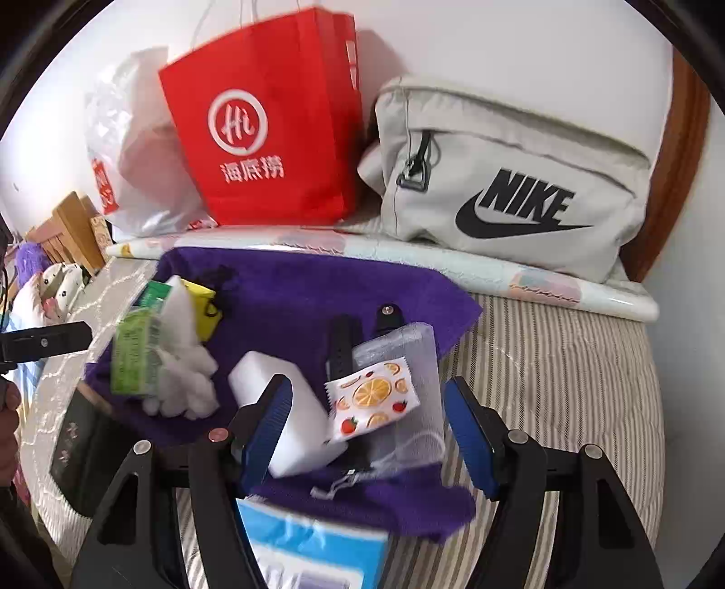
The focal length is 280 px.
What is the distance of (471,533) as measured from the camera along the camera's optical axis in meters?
0.14

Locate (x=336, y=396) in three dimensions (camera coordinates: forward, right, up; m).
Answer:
(0.189, -0.023, -0.062)

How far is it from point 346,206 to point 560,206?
243 millimetres

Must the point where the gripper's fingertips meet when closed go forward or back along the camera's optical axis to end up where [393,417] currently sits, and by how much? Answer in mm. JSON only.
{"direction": "forward", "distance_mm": 19}

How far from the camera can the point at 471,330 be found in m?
0.25

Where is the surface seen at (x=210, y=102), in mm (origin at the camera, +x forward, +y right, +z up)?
(218, -184, 238)

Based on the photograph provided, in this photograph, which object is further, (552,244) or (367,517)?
(552,244)

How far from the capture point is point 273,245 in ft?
0.92

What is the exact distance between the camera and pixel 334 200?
1.036 ft

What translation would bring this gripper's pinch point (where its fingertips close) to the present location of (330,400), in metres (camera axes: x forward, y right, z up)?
(0.064, -0.029, -0.030)

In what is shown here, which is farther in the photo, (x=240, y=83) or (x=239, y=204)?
(x=239, y=204)

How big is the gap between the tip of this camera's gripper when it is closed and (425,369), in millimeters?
64

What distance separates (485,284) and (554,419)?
141 mm

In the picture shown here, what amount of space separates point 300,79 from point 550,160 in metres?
0.25

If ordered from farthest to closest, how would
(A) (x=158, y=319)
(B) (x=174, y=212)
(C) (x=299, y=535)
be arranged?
(B) (x=174, y=212) > (A) (x=158, y=319) > (C) (x=299, y=535)

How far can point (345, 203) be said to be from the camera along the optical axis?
1.059 ft

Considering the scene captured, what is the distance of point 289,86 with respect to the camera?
205mm

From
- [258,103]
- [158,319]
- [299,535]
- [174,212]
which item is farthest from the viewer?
[174,212]

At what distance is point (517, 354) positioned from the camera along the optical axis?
0.23m

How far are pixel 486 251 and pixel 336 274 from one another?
148 mm

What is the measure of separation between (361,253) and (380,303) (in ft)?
0.17

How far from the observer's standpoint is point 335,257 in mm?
260

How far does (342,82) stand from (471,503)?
375mm

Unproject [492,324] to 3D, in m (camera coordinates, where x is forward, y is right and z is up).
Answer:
(0.248, 0.118, -0.016)

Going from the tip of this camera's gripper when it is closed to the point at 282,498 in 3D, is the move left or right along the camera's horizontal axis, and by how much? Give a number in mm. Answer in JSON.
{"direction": "left", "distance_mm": 51}

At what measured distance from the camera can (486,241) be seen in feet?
0.82
